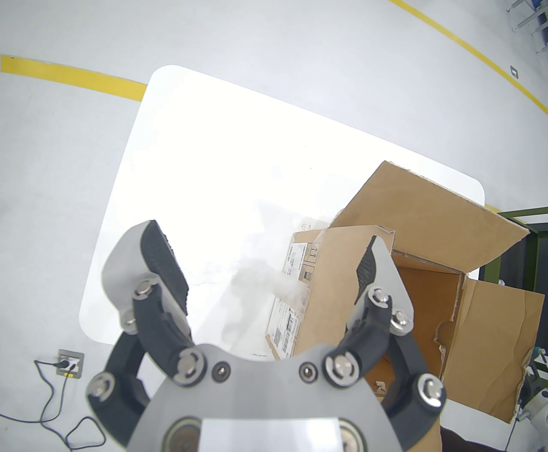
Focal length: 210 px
Question: Is it the case that the point at (340, 81) lies farther from the camera than the point at (420, 241)? True or false?
Answer: true

Question: Guess how far the point at (204, 78) is from the lens. Roughly is fine.
Answer: 44 centimetres

Question: How far from the camera would you say the point at (231, 320) is? Roughly is fine.
Answer: 43 centimetres

Question: What distance separates the point at (88, 328) from the camera? Roughly is fine.
Answer: 37 centimetres

Question: Can you measure the point at (420, 241) to the point at (88, 328)? Roughly is fine.
Answer: 61 centimetres

Question: what's the real distance the point at (231, 320) to the point at (117, 222)
Roughly is fine.
Answer: 30 centimetres

Question: How far off is the point at (117, 222) from whoever took this picture? Roughly is fine.
Answer: 39 centimetres

